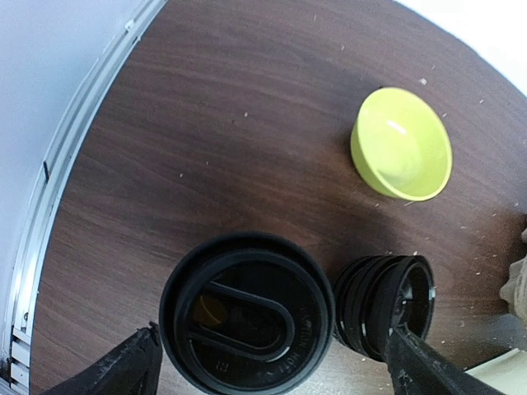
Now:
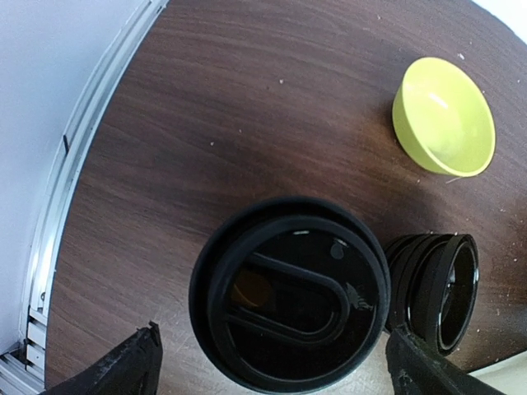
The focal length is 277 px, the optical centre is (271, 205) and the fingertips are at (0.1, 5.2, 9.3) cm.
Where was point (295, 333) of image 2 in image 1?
[248, 348]
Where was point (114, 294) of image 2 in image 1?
[94, 314]
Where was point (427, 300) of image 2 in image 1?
[378, 317]
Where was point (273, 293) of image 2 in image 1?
[228, 314]
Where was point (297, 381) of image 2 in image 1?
[254, 389]
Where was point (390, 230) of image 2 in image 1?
[349, 252]
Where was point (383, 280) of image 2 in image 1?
[324, 303]
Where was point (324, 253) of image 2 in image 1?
[271, 282]
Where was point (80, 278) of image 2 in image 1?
[62, 300]
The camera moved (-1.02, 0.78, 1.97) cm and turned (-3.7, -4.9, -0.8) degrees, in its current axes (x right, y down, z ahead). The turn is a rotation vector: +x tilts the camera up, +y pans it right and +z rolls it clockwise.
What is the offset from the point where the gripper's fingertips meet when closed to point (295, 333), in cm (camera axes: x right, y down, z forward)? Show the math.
In image 1: (248, 348)
Lens distortion: too large to triangulate
Depth by eye ≈ 9.4 cm
Right of the camera ≈ 0.9 cm
Down from the camera ≈ 4.7 cm
From the fingertips = (right, down, depth) − fingertips = (0.9, 4.7, 9.4) − (0.1, 5.2, 9.3) = (0.8, -0.5, 0.1) cm
Between the fingers? yes
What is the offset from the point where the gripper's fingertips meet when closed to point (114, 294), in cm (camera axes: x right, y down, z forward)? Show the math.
In image 1: (94, 314)
Lens distortion: too large to triangulate
Depth by eye ≈ 20.2 cm
Right of the camera ≈ -13.3 cm
Down from the camera ≈ 7.5 cm
From the fingertips = (right, down, depth) − fingertips = (-13.3, 7.5, 20.2) − (0.1, 5.2, 9.3) = (-13.4, 2.3, 10.9) cm
Between the fingers? no
